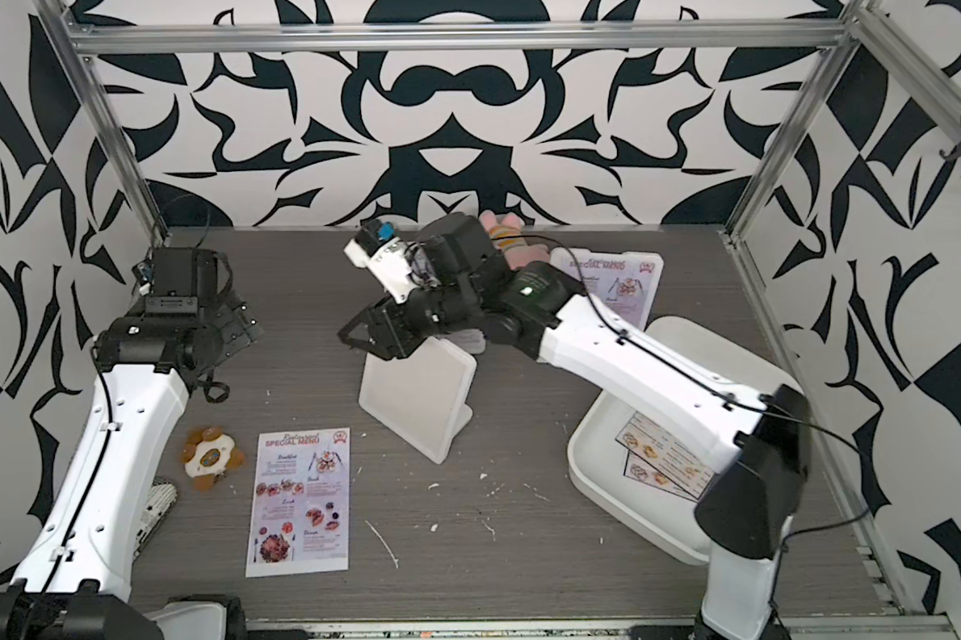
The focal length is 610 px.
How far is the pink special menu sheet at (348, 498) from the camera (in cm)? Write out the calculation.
Actual size ≈ 20.6 cm
Edge pixels: (347, 425), (348, 570)
Apparent size = √((348 - 347)² + (570 - 425)²) = 145 px
Depth = focal length · actual size / apparent size = 610 · 20.6 / 145 = 86.7 cm
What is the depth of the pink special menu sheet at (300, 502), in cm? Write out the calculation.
Actual size ≈ 14.3 cm
Edge pixels: (250, 502), (349, 502)
Apparent size = 349 - 250 = 99 px
Depth = focal length · actual size / apparent size = 610 · 14.3 / 99 = 88.1 cm
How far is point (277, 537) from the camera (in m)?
0.85
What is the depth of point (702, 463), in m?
0.50
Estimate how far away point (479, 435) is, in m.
0.95
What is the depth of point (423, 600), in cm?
80.4
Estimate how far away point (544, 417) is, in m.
0.97
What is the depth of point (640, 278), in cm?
92.6
